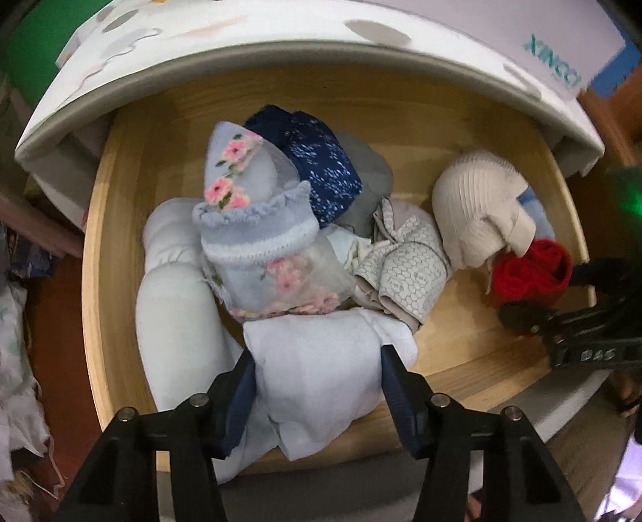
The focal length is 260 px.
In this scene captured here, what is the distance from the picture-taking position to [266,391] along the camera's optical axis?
0.10m

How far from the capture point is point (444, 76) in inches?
3.74

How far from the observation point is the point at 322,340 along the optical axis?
4.12 inches

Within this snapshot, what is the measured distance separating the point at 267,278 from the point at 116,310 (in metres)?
0.12

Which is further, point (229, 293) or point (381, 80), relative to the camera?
point (381, 80)

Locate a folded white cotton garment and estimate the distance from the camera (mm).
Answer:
(324,368), 100 mm

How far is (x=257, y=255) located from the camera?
10.5 centimetres

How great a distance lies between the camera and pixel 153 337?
0.10 m

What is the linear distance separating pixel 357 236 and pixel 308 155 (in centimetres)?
6.2

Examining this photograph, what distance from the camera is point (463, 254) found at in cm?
15.0

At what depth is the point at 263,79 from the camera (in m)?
0.20

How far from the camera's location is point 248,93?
213 millimetres

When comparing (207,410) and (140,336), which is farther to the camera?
(140,336)

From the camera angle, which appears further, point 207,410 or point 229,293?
point 229,293

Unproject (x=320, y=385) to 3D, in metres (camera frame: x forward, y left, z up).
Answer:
(0.098, 0.000, -0.051)

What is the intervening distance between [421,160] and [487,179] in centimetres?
10.8

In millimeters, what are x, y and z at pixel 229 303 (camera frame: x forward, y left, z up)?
(117, 43, -20)

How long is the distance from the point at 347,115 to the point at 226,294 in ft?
0.72
